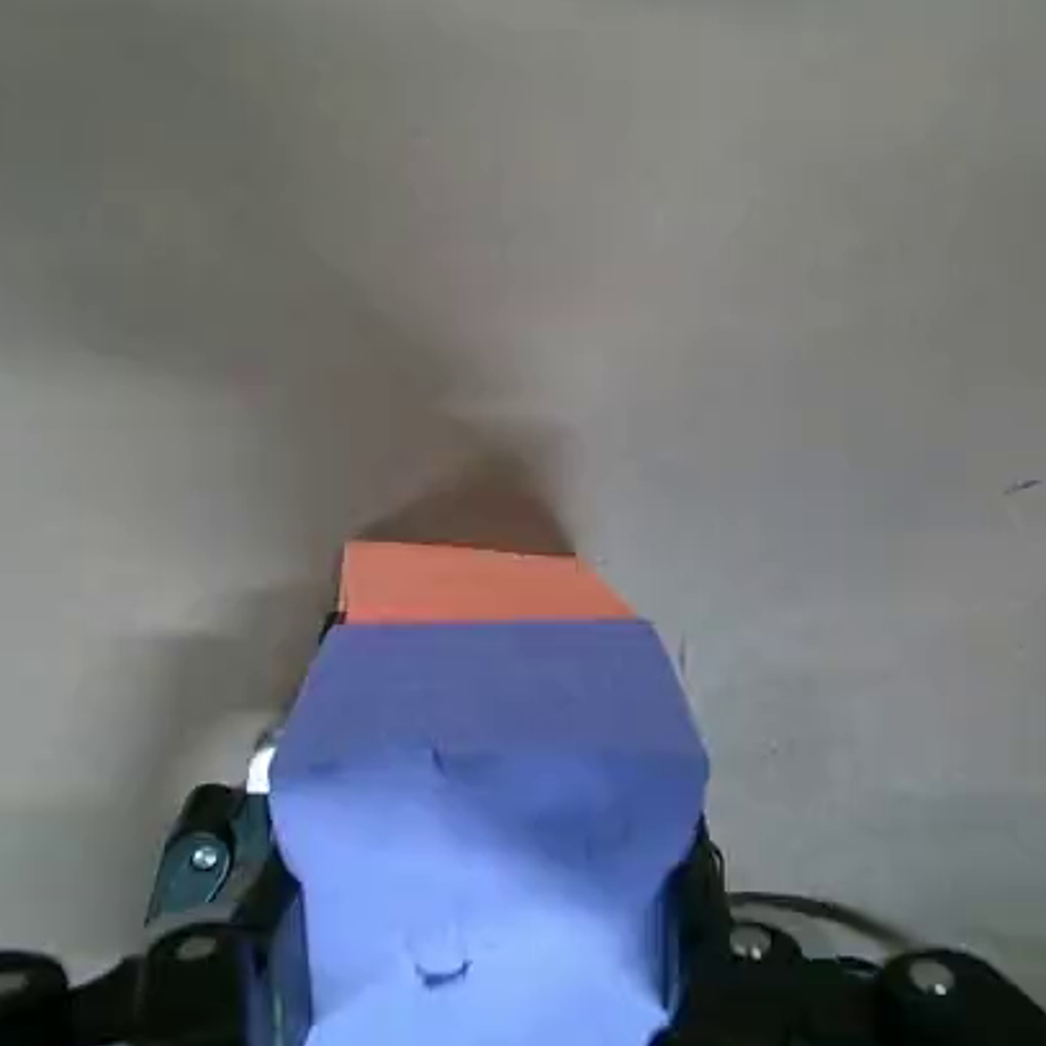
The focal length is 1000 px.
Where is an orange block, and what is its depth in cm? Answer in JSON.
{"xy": [391, 582], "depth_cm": 21.4}
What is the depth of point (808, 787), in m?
0.281
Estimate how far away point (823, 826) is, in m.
0.284
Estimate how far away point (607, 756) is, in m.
0.129
